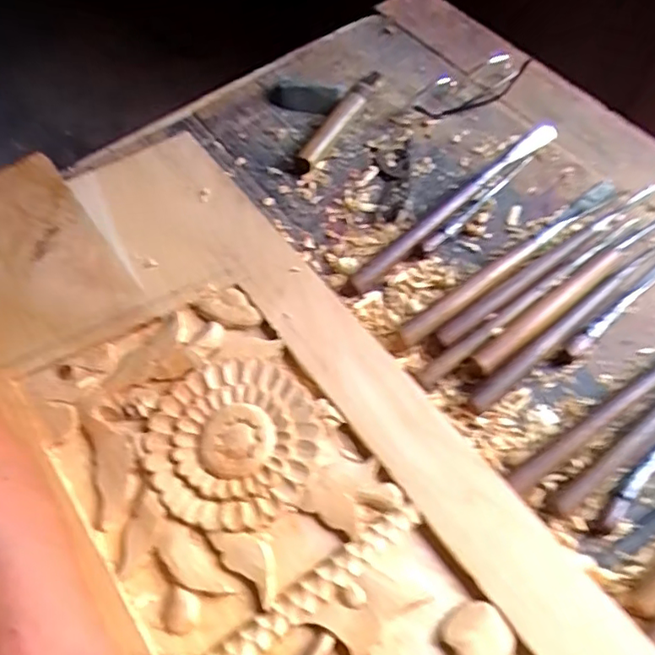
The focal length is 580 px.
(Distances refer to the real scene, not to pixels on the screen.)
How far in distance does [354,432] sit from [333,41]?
1.683 ft

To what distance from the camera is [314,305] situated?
0.41 metres

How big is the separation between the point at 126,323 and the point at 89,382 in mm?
49

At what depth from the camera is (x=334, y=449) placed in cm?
36.0

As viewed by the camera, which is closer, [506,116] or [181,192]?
[181,192]

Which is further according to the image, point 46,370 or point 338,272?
point 338,272

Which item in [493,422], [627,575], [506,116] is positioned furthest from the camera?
[506,116]

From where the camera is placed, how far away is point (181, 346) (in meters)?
0.40

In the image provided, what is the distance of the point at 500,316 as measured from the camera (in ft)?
1.47

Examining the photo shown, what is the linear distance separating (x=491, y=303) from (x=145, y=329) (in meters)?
0.26

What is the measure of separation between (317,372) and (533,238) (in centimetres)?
23.5

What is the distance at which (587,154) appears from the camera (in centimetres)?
54.2

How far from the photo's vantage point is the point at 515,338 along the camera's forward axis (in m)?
0.44

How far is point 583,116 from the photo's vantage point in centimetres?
57.7

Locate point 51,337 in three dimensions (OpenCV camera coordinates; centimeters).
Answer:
(-19.0, 0.7, 39.9)

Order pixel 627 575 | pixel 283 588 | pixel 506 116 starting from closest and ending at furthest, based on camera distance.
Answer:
pixel 283 588, pixel 627 575, pixel 506 116

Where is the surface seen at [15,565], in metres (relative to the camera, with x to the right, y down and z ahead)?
(-0.149, 0.114, 0.276)

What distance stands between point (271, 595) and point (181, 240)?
26.3 centimetres

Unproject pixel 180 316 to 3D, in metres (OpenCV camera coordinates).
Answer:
(-0.105, -0.008, 0.411)

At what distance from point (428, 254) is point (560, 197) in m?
0.14

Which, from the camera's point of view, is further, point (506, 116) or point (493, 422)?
point (506, 116)

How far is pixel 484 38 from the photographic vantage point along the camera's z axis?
0.65 m

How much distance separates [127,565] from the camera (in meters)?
0.33
